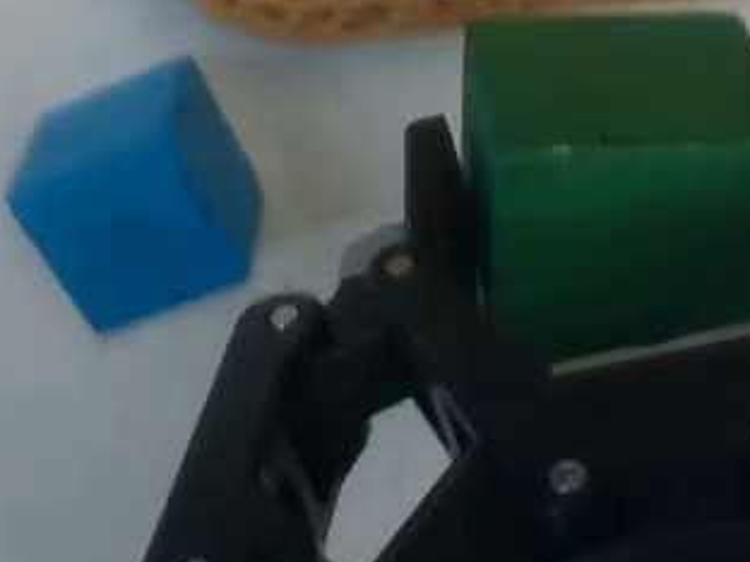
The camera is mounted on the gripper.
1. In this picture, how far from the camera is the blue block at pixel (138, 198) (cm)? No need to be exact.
The camera is 38 centimeters from the blue block at pixel (138, 198).
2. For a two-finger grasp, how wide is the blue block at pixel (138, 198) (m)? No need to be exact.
That'd be about 0.07 meters.
